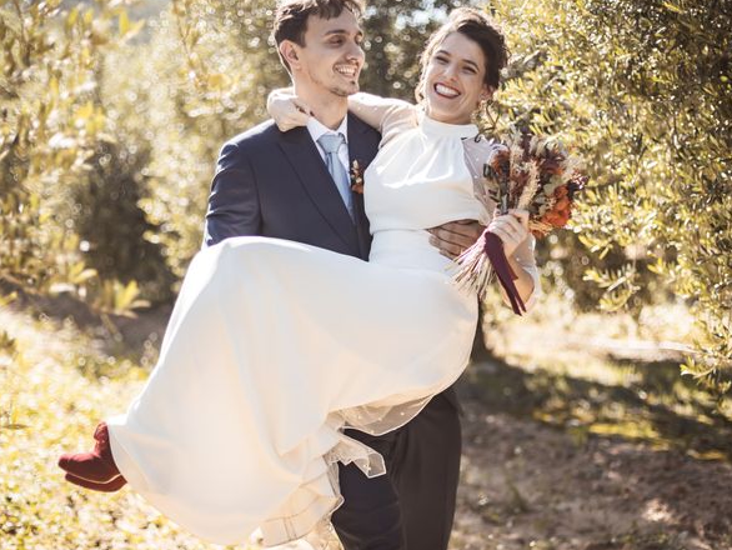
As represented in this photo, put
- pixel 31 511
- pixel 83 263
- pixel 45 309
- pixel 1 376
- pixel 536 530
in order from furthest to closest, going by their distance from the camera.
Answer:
pixel 45 309, pixel 1 376, pixel 536 530, pixel 31 511, pixel 83 263

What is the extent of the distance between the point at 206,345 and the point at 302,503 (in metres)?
0.70

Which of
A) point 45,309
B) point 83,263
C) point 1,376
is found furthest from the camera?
point 45,309

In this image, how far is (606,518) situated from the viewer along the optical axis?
5.93 metres

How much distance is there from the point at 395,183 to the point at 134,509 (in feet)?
9.55

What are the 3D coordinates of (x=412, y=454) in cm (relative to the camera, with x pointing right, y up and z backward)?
(21, -78, -358)

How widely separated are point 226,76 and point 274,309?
1539 mm

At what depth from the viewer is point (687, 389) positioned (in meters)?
8.67

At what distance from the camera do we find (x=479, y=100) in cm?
366

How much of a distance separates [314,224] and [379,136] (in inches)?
25.1

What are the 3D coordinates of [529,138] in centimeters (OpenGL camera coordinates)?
(61, 51, -308)

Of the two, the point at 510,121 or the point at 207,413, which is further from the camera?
the point at 510,121

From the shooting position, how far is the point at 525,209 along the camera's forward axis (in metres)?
3.05

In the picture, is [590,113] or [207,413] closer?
[207,413]

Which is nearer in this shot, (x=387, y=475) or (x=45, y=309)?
(x=387, y=475)

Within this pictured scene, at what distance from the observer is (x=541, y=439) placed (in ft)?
25.5

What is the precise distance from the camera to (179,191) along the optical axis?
36.0 feet

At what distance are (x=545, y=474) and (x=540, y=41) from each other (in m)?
4.27

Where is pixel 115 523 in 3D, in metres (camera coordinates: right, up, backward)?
(-1.46, -1.45, -4.77)

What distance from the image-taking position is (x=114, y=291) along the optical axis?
287cm

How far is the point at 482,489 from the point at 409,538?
130 inches

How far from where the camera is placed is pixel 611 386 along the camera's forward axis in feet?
29.8

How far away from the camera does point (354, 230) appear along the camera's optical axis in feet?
11.5
